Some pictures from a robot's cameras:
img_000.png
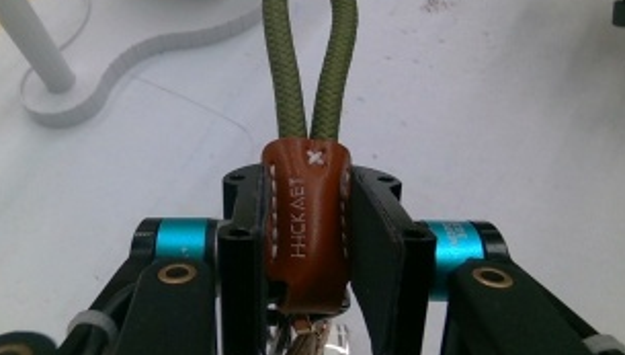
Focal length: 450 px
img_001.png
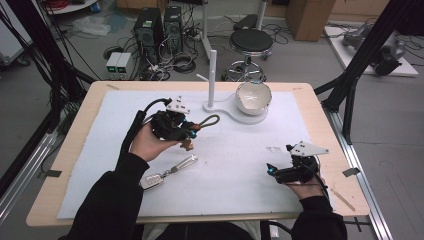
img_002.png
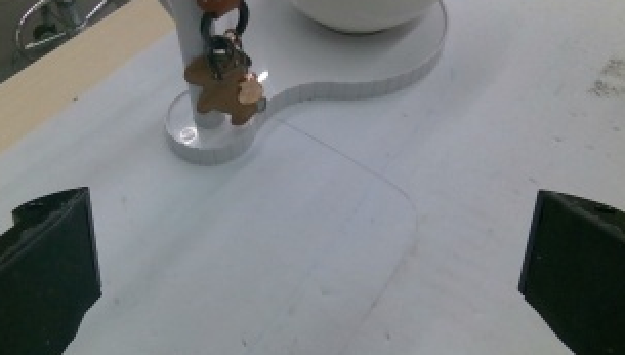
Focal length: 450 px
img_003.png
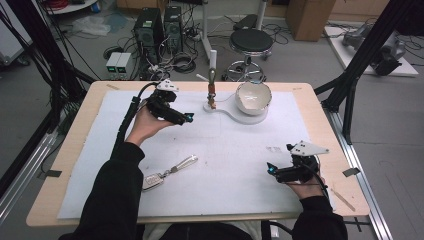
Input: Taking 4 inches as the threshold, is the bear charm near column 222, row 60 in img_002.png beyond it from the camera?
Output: yes
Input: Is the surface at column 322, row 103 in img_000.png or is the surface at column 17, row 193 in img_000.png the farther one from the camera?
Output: surface at column 17, row 193 in img_000.png
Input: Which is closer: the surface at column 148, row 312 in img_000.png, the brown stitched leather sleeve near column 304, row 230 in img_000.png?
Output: surface at column 148, row 312 in img_000.png
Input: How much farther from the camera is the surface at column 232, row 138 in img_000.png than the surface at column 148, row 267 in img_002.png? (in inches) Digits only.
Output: 2.0
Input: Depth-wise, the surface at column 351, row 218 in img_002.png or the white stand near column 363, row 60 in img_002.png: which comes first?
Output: surface at column 351, row 218 in img_002.png
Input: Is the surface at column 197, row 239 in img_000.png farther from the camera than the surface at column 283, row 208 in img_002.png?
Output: no
